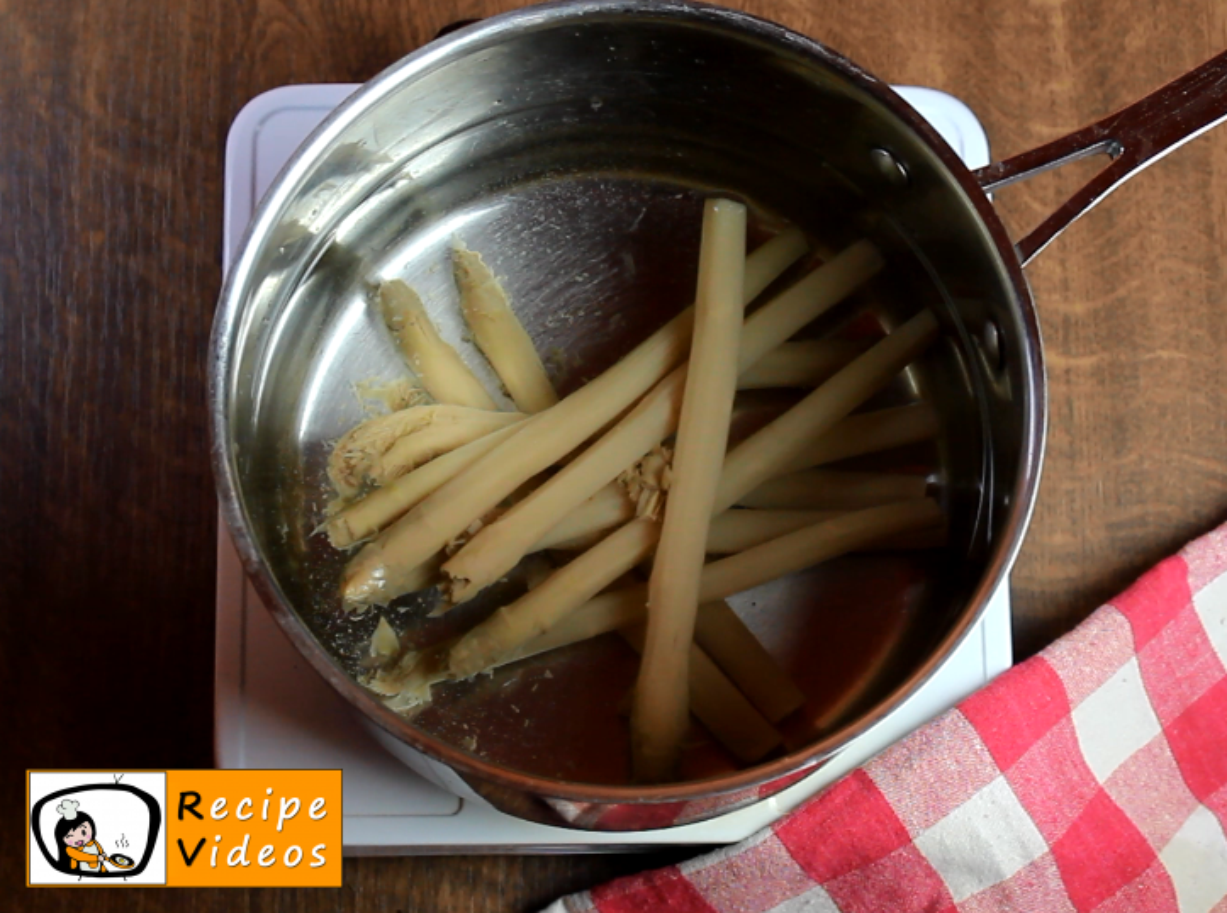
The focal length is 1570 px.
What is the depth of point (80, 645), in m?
0.424
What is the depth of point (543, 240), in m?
0.455
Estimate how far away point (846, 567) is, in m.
0.431
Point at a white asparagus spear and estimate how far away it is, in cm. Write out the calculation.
Pixel: (693, 496)
Edge pixels: (647, 781), (728, 201)
Size in the image = sqrt((728 - 647)^2 + (781 - 201)^2) = 586 px
Real size ≈ 15.0 cm
Distance from the camera = focal length * real size / size in the image = 1570 * 15.0 / 586 = 40.2 cm
